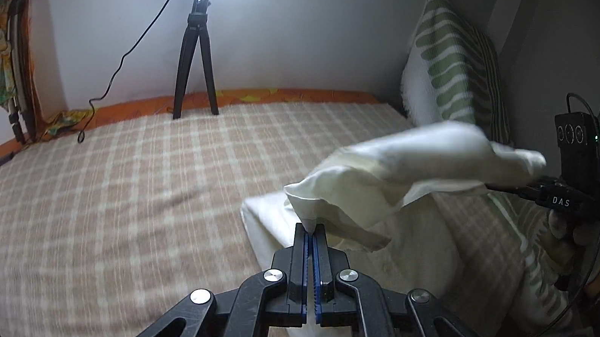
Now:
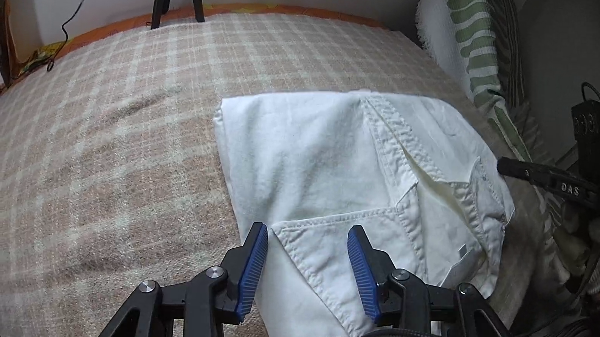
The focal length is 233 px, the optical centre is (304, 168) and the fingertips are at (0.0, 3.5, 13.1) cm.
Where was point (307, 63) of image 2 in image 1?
[306, 159]
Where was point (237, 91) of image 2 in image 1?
[254, 190]
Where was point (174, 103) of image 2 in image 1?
[208, 200]
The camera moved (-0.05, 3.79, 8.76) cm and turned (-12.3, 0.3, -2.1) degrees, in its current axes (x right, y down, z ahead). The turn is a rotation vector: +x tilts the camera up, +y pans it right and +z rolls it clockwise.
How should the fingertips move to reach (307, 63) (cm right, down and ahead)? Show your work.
Same point in image 1: (306, 159)
Lens distortion: too large to triangulate
Estimated depth ≈ 26.5 cm
Right of the camera ≈ 0.3 cm
Down from the camera ≈ -12.9 cm
Offset = (right, down, depth) - fingertips = (0.3, -12.9, 26.5) - (0.0, 3.5, 13.1) = (0.3, -16.4, 13.4) cm
Would the fingertips close on that exact spot? no
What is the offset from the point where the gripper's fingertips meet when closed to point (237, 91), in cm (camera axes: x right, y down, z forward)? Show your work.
Same point in image 1: (254, 190)
Lens distortion: too large to triangulate
Estimated depth ≈ 21.3 cm
Right of the camera ≈ -6.6 cm
Down from the camera ≈ -7.5 cm
Offset = (right, down, depth) - fingertips = (-6.6, -7.5, 21.3) - (0.0, 3.5, 13.1) = (-6.6, -11.0, 8.2) cm
Would the fingertips close on that exact spot? no
